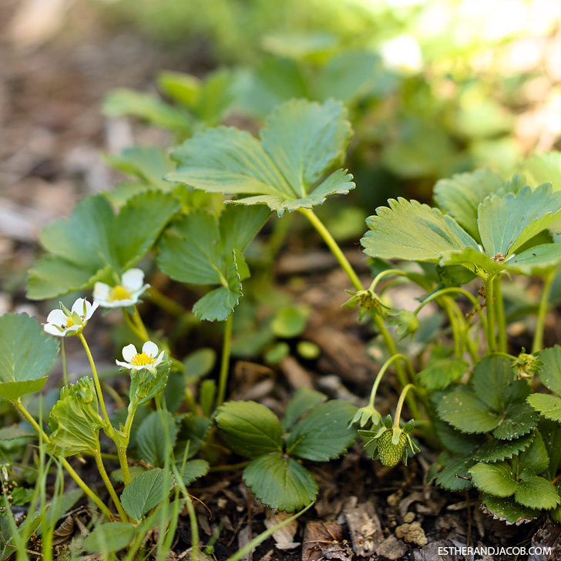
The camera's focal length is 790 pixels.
**Question:** Tell me if the young leaf at <273, 158> is nearer to the camera than 100 centimetres. (yes/no)
**Answer:** Yes

**Question:** Where along the depth axis is the green unripe strawberry, counting from the camera (centimeters)? Tell me briefly.
**Answer:** 34.7 centimetres or so.

**Question:** Give me the depth of the pale green leaf at <413, 233>. Answer in centimeters. Tell me briefly.
**Answer:** That's 35.0 centimetres.

**Question:** Report the depth value at the white strawberry flower at <121, 290>. Answer in centimeters. Tell me briefly.
**Answer:** Around 40.1 centimetres.

**Question:** Depth-wise, which is further back, point <525, 447> or point <379, 351>? Tell me briefly.
**Answer:** Point <379, 351> is the farther one.

**Question:** Quick one: depth of point <45, 277> (centimeters)? Tell me briefly.
**Answer:** Maybe 41.8 centimetres.

